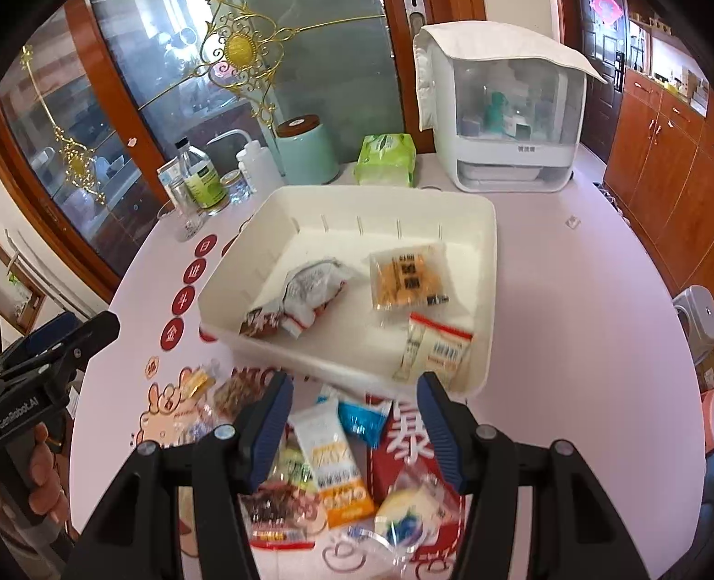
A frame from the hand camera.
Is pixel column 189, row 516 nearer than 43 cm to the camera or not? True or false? true
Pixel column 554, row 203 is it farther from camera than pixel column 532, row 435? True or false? true
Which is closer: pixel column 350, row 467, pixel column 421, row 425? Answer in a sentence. For pixel column 350, row 467 versus pixel column 421, row 425, closer to the camera is pixel column 350, row 467.
